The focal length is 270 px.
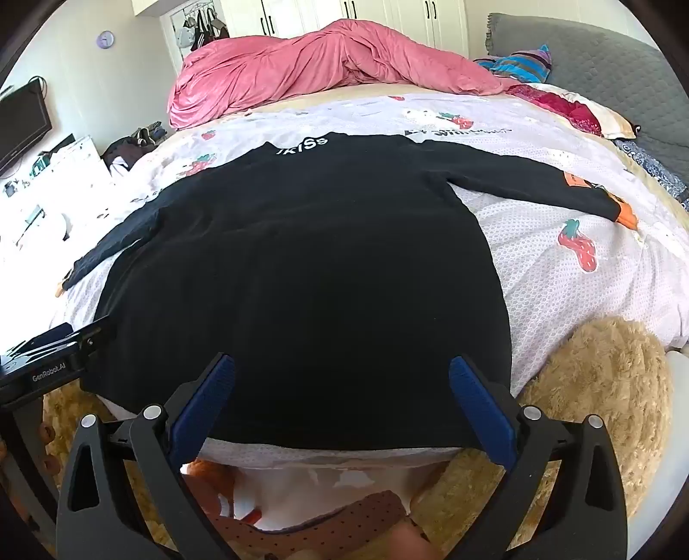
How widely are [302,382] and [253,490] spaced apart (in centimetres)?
67.2

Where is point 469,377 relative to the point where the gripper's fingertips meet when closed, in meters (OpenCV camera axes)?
(0.047, -0.001, -0.042)

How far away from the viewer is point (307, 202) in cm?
28.4

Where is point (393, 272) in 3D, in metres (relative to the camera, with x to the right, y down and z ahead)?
(0.038, -0.008, 0.196)

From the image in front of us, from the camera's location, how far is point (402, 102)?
1.926 ft

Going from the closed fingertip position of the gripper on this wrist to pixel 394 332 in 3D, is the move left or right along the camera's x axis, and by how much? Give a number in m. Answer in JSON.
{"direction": "right", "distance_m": 0.033}

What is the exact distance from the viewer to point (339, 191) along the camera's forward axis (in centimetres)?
29.0

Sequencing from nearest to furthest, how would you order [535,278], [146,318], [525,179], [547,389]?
[547,389]
[535,278]
[146,318]
[525,179]

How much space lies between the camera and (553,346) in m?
0.14

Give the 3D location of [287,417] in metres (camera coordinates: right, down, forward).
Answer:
(-0.038, 0.093, 0.163)

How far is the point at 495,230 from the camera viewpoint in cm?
20.8

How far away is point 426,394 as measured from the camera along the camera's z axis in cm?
15.1

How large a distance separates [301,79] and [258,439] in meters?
1.34

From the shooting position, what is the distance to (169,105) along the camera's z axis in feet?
3.35

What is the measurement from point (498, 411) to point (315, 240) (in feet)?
0.66

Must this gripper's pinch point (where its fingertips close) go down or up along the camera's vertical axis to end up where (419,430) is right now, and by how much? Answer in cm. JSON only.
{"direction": "down", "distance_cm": 6.0}

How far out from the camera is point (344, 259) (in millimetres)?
212

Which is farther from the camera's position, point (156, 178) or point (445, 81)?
point (445, 81)

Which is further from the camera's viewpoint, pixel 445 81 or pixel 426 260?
pixel 445 81

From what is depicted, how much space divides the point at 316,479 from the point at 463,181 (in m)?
0.73

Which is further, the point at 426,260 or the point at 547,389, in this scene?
the point at 426,260

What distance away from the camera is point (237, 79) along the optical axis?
2.911ft

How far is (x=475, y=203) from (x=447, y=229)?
82 millimetres

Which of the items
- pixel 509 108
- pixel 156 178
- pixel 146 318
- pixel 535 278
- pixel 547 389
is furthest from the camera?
pixel 509 108

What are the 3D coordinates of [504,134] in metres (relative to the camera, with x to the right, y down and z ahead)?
(0.324, -0.297, 0.394)

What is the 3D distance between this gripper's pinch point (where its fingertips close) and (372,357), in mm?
41

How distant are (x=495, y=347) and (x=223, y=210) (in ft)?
1.07
